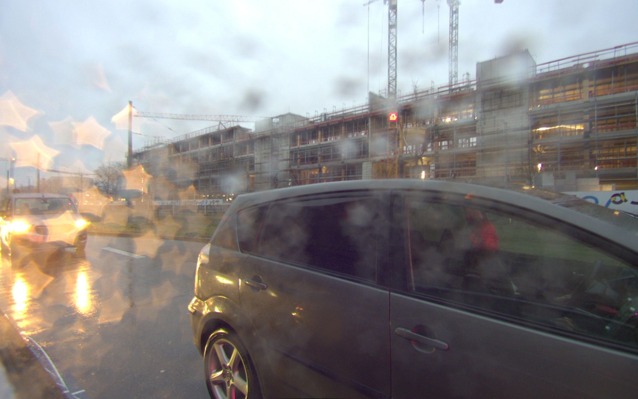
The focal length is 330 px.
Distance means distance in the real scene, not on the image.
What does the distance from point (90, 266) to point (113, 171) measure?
26.5 m

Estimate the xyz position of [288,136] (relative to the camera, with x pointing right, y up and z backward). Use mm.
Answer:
(-5128, 12000, -66112)

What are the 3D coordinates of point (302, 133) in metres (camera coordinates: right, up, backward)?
(-2.23, 12.22, -64.27)

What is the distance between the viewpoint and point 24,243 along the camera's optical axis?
907 cm

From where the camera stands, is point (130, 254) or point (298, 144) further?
point (298, 144)

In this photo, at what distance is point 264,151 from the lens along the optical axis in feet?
233

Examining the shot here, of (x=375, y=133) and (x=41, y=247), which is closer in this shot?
(x=41, y=247)

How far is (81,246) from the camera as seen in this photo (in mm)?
9882

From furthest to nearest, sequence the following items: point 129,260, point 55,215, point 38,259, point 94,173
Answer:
point 94,173, point 55,215, point 38,259, point 129,260

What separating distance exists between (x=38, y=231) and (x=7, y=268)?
111cm

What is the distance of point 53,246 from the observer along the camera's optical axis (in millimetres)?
9541

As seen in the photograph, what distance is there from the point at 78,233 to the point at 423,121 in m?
10.8

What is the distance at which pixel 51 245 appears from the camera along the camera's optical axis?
9496 millimetres

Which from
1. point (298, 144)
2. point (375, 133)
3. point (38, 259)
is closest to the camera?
point (38, 259)

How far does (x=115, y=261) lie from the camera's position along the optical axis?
8.45 meters

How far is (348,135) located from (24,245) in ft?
166

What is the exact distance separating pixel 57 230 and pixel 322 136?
52.7 m

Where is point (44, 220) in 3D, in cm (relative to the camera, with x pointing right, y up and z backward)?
(-764, -62, -939)

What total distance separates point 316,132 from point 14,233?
185 feet

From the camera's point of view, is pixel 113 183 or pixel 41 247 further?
pixel 113 183

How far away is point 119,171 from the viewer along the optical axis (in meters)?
30.5

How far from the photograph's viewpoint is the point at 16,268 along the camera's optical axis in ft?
29.4

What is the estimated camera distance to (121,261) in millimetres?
8553
